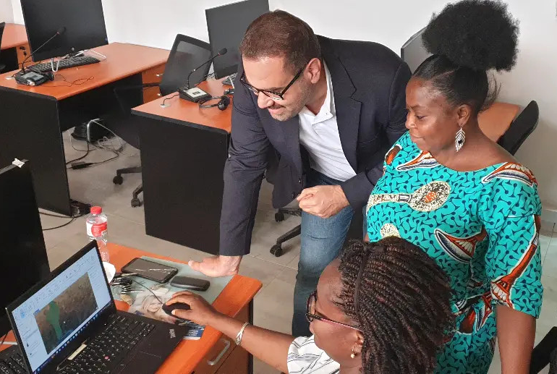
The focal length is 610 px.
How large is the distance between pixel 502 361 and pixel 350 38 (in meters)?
3.03

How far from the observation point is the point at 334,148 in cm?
213

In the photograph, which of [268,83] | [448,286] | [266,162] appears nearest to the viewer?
[448,286]

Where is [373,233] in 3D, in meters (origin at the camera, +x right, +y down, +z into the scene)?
(0.25, 0.12, 1.63)

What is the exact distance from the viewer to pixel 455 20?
148 cm

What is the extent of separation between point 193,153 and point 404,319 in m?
2.35

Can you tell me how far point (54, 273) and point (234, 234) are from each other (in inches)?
27.6

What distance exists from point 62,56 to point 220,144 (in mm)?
1505

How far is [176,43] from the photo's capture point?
402 cm

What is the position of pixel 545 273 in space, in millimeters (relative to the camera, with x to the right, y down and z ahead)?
(1470, 475, 3389)

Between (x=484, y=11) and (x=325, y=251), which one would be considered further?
(x=325, y=251)

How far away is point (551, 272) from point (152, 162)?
7.58 feet

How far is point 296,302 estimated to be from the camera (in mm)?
2305

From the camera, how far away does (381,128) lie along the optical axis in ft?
6.83

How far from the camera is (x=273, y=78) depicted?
177 cm

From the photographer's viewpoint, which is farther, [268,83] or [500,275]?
[268,83]

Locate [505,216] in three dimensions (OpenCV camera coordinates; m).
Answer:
(0.51, 0.07, 1.39)

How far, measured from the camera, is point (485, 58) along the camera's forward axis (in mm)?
1448

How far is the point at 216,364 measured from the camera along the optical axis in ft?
6.03

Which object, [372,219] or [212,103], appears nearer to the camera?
[372,219]

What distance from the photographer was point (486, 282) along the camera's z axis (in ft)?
5.08

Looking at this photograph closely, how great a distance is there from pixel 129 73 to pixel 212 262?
8.05ft

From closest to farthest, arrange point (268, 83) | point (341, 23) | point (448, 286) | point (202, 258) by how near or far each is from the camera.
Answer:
1. point (448, 286)
2. point (268, 83)
3. point (202, 258)
4. point (341, 23)
